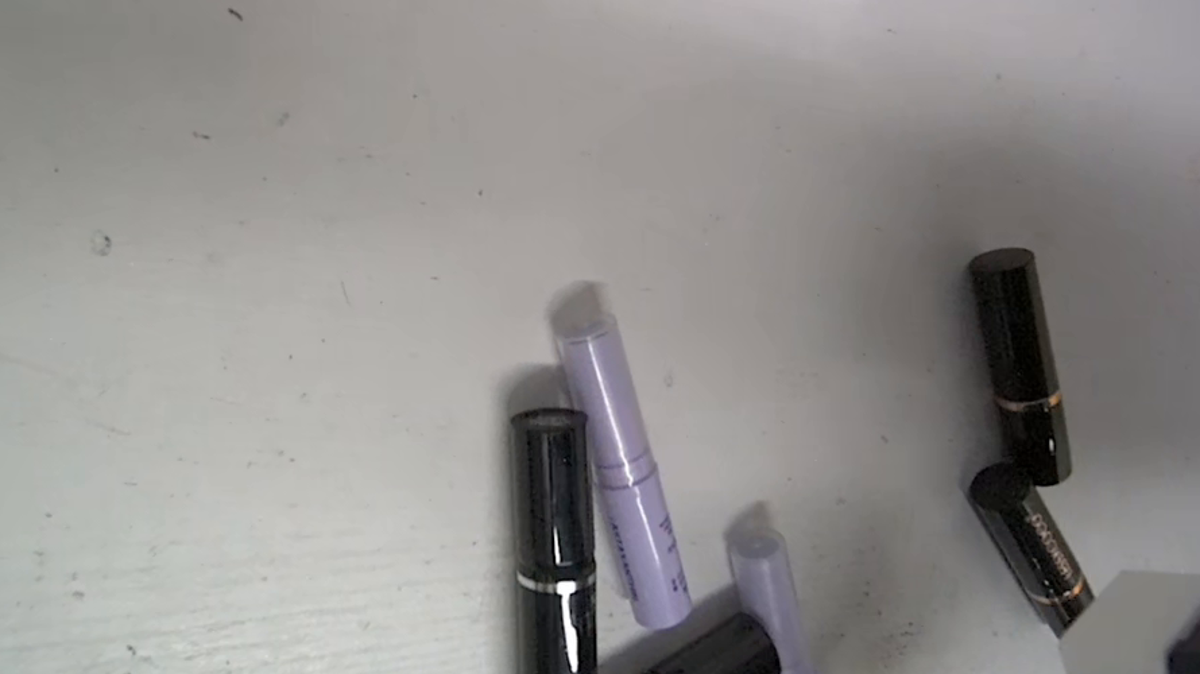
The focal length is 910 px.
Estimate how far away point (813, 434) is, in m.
0.289
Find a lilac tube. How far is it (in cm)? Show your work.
Pixel: (592, 348)
Endpoints: (584, 327), (668, 627)
Span in the image = √((668 − 584)² + (627 − 327)²) = 312 px
Actual span ≈ 8.1 cm
Distance from the camera = focal length × actual span / span in the image = 910 × 8.1 / 312 = 23.6 cm
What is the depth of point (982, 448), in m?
0.328
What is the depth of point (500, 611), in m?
0.240
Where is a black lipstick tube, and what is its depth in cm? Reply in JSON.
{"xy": [548, 433], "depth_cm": 22.5}
